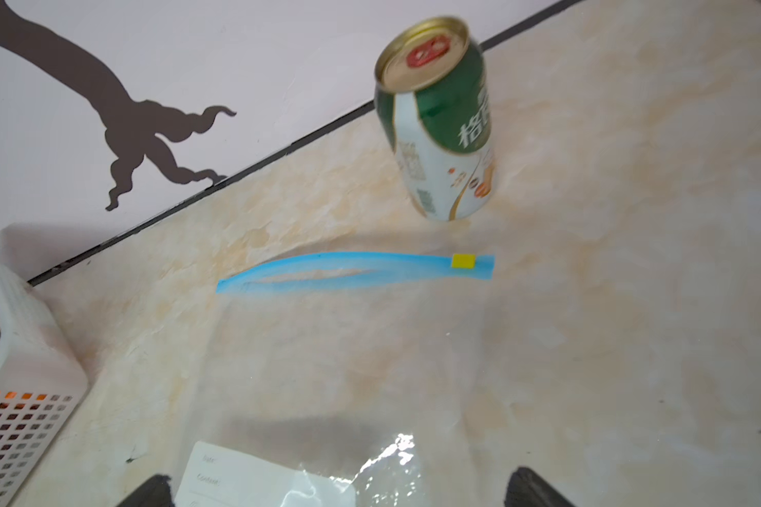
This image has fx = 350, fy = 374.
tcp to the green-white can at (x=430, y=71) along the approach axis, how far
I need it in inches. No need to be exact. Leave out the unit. 6
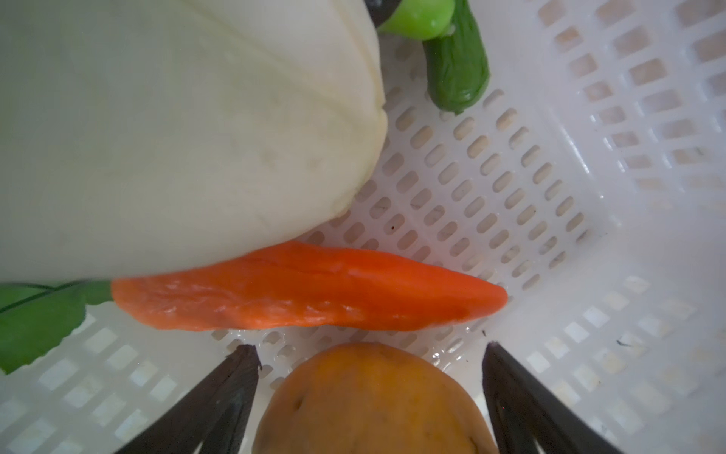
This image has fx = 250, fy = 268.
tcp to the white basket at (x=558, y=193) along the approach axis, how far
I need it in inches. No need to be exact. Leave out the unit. 2
